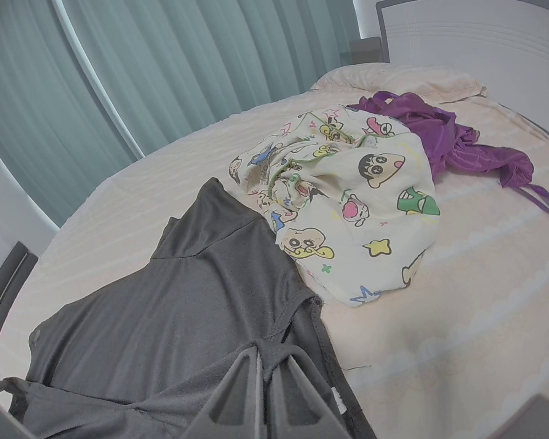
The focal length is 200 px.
the point at x=350, y=95 distance to camera: 652 mm.
camera-to-point at x=160, y=326 distance: 178 mm.
the point at x=350, y=95 to the point at x=98, y=369 straight line: 956 mm.
measured depth of the point at x=269, y=119: 707 mm.
the point at x=106, y=208 depth: 600 mm.
the point at x=108, y=280 range from camera: 270 mm.
the point at x=98, y=369 distance from viewpoint: 144 mm.
the point at x=216, y=304 depth (from camera): 186 mm.
